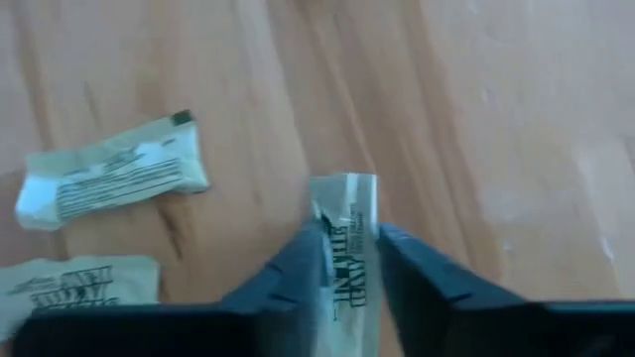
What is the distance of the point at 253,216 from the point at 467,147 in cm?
6.5

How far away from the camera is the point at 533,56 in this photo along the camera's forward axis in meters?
0.10

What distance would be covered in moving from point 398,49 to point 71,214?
0.10 m

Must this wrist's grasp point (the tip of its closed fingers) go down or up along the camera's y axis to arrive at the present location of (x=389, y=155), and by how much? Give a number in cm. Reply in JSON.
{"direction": "up", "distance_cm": 2.6}

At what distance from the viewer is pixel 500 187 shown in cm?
9.3

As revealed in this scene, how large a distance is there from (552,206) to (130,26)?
137mm

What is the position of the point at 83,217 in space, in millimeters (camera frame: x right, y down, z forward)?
(-68, 11, 91)

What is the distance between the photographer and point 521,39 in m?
0.10

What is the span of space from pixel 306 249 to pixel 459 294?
38mm

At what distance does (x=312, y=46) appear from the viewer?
0.312 ft

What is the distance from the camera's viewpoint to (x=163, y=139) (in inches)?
3.77

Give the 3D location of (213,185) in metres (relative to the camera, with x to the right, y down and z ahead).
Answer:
(-0.031, 0.002, 0.092)

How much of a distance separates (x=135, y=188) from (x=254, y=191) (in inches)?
1.29

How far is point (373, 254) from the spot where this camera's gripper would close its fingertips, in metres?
0.02

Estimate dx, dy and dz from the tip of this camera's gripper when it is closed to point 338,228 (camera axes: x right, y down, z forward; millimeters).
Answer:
(-6, -5, -17)

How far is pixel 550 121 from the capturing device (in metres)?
0.09

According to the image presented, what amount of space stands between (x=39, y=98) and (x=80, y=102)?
13 mm

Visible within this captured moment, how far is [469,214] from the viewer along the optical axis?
0.09 meters

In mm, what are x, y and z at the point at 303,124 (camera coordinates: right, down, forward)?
(-5, -16, 93)

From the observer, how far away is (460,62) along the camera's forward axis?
3.72 inches

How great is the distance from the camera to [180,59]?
9.7 cm

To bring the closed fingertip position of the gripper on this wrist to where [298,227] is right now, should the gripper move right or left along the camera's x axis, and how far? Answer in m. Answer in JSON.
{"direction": "left", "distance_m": 0.017}
